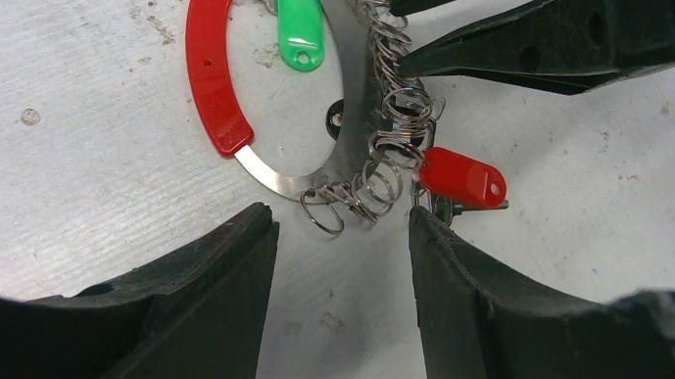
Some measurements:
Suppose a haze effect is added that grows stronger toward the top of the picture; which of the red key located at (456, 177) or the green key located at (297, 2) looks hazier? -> The green key.
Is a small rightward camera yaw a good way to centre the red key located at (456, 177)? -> Yes.
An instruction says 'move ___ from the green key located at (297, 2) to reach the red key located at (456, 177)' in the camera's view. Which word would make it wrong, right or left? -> Left.
